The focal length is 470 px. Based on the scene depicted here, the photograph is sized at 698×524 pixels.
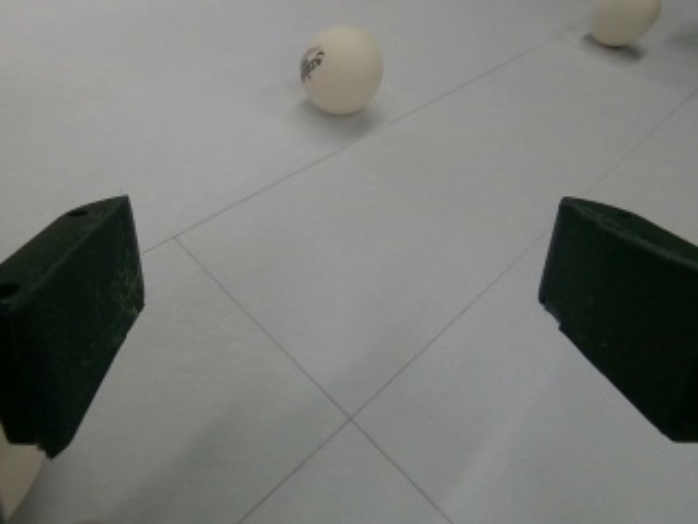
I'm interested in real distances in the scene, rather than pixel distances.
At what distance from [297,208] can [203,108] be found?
8.2 centimetres

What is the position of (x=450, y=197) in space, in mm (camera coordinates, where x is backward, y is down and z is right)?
(-207, -28, 43)

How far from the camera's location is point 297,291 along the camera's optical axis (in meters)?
0.160

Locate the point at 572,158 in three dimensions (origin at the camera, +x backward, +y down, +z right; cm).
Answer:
(-24.1, -5.1, 10.9)

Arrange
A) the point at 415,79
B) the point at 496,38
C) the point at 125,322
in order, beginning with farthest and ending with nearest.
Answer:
the point at 496,38
the point at 415,79
the point at 125,322

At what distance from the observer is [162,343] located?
0.455 ft

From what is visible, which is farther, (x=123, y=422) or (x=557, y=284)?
(x=123, y=422)

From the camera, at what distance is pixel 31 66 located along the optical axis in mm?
229

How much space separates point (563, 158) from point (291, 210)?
0.142 metres

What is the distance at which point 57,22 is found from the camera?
26.5 centimetres

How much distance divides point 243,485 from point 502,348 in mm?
92

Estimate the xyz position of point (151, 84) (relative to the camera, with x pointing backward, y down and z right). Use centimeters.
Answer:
(-23.2, -9.1, -10.1)

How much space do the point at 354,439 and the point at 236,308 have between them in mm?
55

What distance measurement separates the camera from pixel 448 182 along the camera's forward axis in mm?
213

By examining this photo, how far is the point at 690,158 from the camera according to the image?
257 mm

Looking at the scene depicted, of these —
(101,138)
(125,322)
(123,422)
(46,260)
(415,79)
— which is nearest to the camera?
(46,260)

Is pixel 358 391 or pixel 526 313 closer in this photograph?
pixel 358 391

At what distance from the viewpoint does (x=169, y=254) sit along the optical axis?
16.1cm

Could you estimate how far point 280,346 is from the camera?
0.478 feet

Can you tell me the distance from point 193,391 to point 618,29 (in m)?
0.346

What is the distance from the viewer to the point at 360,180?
205 mm

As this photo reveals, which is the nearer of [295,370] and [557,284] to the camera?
[557,284]

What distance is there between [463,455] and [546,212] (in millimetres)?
119
